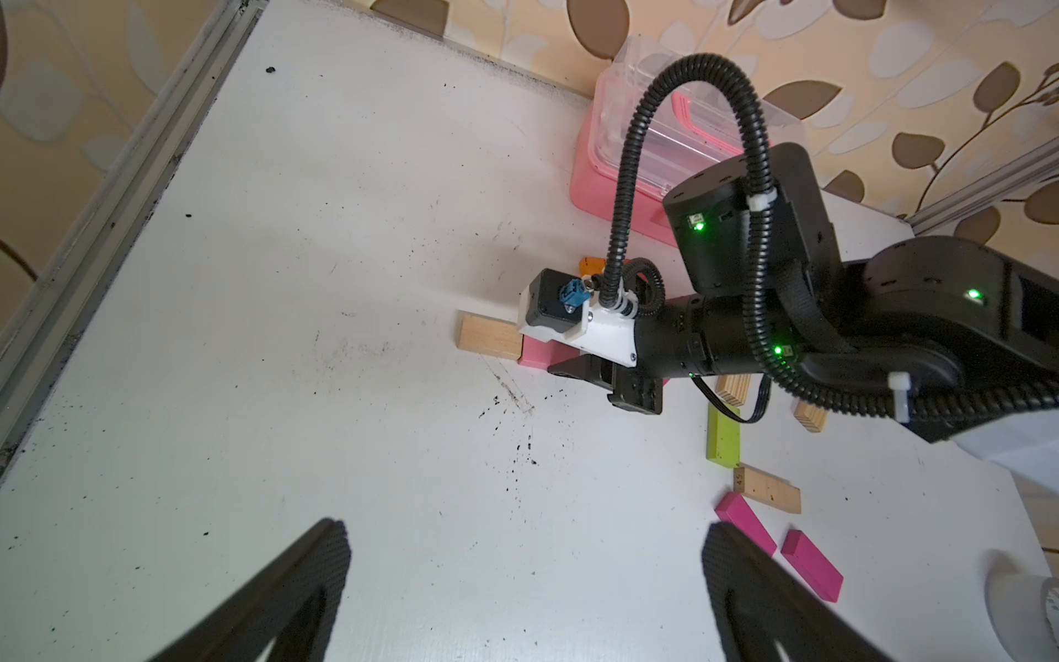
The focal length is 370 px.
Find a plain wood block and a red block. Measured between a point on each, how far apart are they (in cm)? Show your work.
Plain wood block: pixel (487, 336), depth ≈ 34.4 cm
Red block: pixel (800, 550), depth ≈ 36.8 cm
Difference in the image plane ≈ 36.9 cm
Depth difference = 36.8 - 34.4 = 2.4 cm
Total distance = sqrt(difference in the image plane^2 + depth difference^2) = sqrt(36.9^2 + 2.4^2) = 37.0 cm
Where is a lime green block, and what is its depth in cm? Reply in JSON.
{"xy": [726, 456], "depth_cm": 38.3}
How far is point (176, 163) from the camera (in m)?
0.33
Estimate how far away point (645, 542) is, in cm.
33.6
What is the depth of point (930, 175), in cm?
65.4
